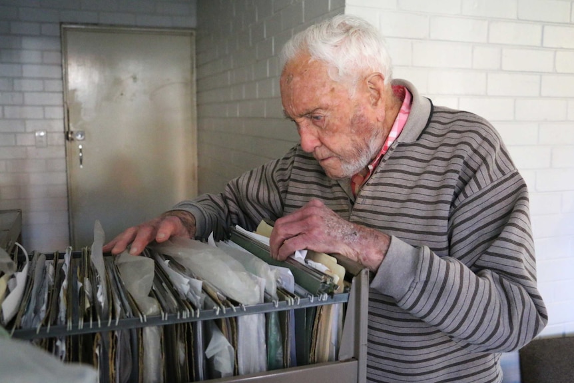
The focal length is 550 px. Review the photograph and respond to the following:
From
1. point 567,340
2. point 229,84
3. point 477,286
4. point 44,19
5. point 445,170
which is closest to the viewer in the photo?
point 477,286

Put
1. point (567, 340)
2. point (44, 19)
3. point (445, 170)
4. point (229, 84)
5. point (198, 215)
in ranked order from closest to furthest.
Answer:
point (445, 170), point (198, 215), point (567, 340), point (229, 84), point (44, 19)

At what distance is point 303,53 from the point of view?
4.19ft

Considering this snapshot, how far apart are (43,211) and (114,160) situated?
66 centimetres

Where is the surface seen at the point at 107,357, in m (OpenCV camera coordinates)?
(-0.25, 0.23, 0.76)

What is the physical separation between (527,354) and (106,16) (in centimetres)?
360

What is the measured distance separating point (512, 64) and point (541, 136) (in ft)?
1.12

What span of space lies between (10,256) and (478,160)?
98 centimetres

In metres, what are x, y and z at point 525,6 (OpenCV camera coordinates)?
(0.97, -0.75, 2.23)

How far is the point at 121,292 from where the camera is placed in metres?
0.86

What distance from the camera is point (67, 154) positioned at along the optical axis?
420 cm

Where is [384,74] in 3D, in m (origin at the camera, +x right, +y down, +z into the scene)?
(0.24, -0.29, 1.35)

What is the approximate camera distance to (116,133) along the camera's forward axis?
4293 millimetres

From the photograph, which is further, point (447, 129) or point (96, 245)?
point (447, 129)

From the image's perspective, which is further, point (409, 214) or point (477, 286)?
point (409, 214)

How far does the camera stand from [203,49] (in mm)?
4059

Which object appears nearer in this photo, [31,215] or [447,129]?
[447,129]

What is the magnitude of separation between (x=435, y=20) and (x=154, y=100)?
277cm

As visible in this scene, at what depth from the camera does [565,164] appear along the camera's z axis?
2.40 metres

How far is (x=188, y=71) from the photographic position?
4383 millimetres

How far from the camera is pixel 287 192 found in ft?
5.17

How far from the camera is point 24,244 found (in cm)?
420

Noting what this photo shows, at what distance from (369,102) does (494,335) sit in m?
0.61
